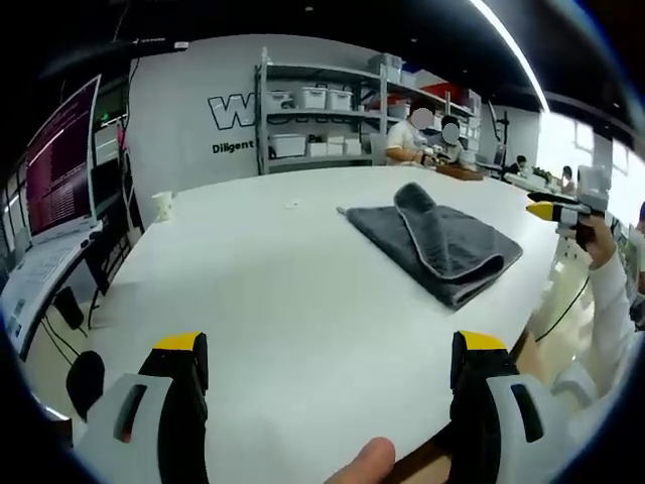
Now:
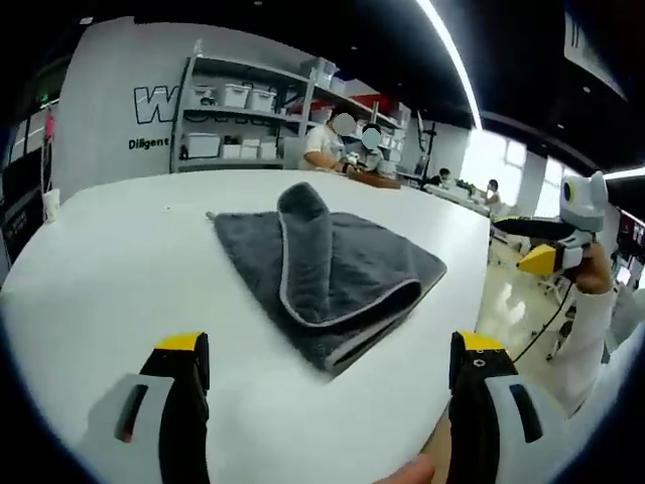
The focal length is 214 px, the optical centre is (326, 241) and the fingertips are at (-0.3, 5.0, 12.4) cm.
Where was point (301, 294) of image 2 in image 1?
[433, 261]
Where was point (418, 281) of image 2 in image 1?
[501, 255]
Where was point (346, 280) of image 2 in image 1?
[456, 254]
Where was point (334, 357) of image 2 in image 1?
[457, 296]
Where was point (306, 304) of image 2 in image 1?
[438, 266]
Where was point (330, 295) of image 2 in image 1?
[448, 263]
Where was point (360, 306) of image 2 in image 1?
[468, 268]
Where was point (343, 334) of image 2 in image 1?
[460, 284]
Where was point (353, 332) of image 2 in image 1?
[465, 284]
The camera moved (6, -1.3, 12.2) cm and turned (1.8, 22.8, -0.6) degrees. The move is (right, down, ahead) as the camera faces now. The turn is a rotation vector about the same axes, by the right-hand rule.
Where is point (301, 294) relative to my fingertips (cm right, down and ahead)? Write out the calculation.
In image 1: (433, 261)
Lens distortion: too large to triangulate
Depth ≈ 20.9 cm
Right of the camera ≈ -2.4 cm
Down from the camera ≈ 5.4 cm
Offset = (right, down, depth) − fingertips = (-2.4, 5.4, 20.9) − (-0.3, 5.0, 12.4) = (-2.1, 0.4, 8.5) cm
Would closing now pinch that exact spot? no
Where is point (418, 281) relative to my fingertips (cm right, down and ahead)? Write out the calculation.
In image 1: (501, 255)
Lens distortion: too large to triangulate
Depth ≈ 23.5 cm
Right of the camera ≈ 11.1 cm
Down from the camera ≈ 4.9 cm
Offset = (right, down, depth) − fingertips = (11.1, 4.9, 23.5) − (-0.3, 5.0, 12.4) = (11.4, -0.1, 11.1) cm
Would closing now pinch that exact spot? no
